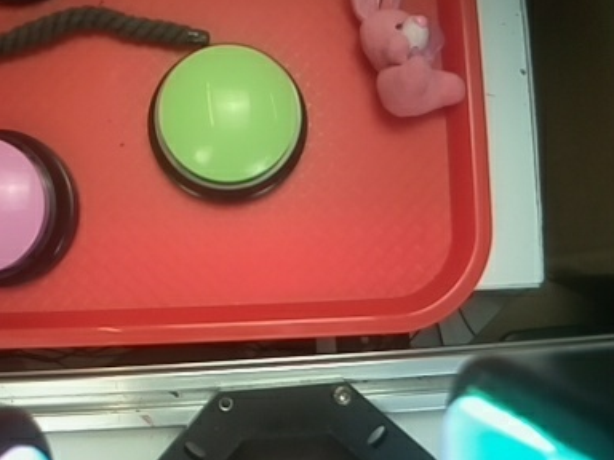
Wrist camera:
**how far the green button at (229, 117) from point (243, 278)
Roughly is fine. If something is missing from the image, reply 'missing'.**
4 in

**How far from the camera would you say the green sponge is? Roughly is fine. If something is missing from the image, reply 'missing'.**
missing

